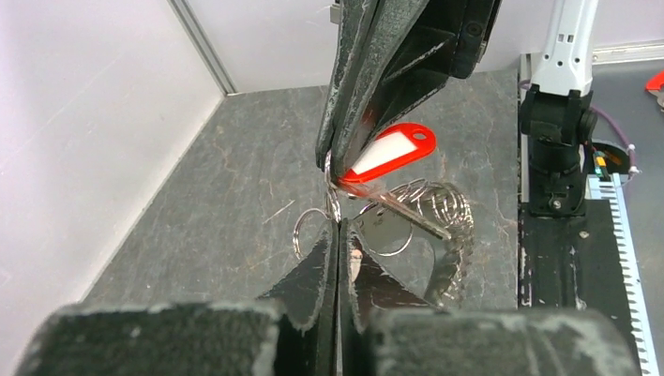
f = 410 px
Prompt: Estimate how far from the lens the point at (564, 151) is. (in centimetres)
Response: 53.9 cm

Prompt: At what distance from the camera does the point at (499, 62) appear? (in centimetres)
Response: 82.2 cm

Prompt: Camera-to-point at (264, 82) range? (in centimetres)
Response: 105.2 cm

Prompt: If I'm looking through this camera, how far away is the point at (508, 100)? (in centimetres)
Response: 72.8 cm

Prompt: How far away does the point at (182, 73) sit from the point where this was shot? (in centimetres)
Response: 95.9 cm

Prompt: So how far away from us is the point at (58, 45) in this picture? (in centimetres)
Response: 70.6 cm

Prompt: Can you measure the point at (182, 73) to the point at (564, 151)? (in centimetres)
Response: 82.1 cm

